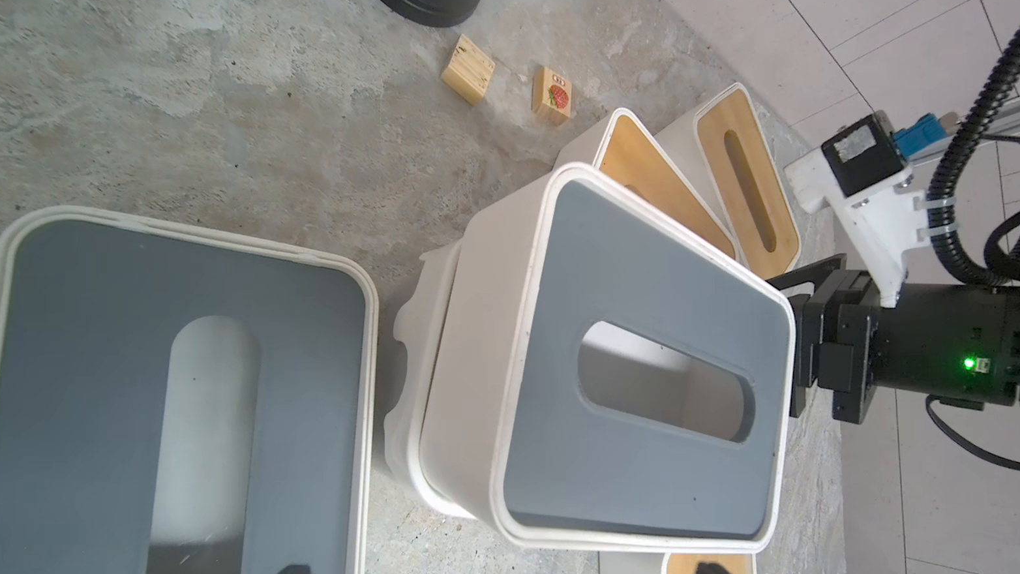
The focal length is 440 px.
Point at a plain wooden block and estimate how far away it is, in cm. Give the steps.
Position in the image: (469, 69)
Edge pixels: (453, 89), (483, 52)
Size in pixels = sqrt((483 - 453)^2 + (89 - 52)^2) = 48 px
Physical size: about 3.3 cm
Depth = focal length * physical size / size in pixels = 440 * 3.3 / 48 = 30.2 cm
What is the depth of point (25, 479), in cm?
13.9
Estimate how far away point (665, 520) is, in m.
0.173
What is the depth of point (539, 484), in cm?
14.2
